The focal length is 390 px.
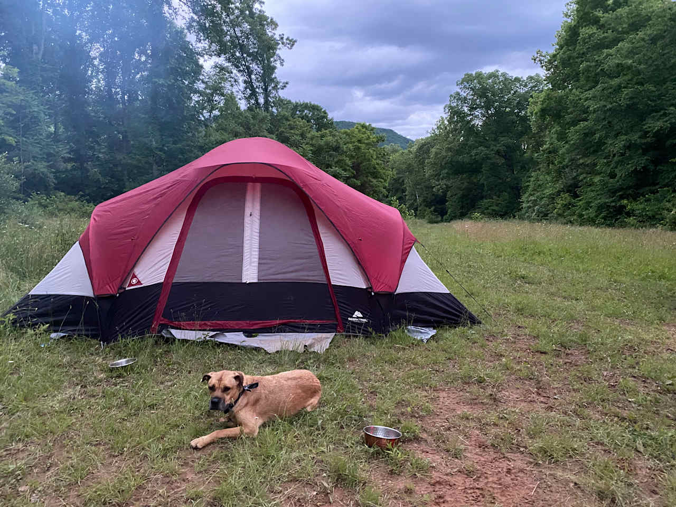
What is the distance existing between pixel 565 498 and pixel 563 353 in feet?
7.73

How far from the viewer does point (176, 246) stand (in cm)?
437

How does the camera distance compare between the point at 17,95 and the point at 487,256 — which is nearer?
the point at 487,256

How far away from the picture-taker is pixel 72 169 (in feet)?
62.7

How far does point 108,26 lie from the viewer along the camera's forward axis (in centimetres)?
1817

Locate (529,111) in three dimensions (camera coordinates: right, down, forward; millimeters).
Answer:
(11761, -8720, 24156)

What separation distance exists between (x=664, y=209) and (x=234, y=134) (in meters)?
19.5

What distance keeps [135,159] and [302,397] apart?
19578mm

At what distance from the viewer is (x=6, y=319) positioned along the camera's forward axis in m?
4.08

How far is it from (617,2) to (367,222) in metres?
20.6

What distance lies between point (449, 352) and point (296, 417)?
1973 millimetres

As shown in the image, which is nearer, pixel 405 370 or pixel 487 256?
pixel 405 370

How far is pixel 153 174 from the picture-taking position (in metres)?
19.4

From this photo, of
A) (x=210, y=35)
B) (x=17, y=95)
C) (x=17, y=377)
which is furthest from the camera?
(x=210, y=35)

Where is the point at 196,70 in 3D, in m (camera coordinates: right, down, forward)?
(-6.70, -8.68, 18.70)

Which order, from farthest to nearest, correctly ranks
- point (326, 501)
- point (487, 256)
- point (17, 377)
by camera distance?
point (487, 256), point (17, 377), point (326, 501)

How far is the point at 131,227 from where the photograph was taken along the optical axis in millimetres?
4273

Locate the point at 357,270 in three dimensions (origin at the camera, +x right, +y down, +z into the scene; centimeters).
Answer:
(22, 20, 456)

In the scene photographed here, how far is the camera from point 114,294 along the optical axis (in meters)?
4.11

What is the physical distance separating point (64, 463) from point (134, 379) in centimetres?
108

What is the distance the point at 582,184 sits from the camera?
66.9 ft

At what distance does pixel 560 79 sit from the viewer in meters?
20.6
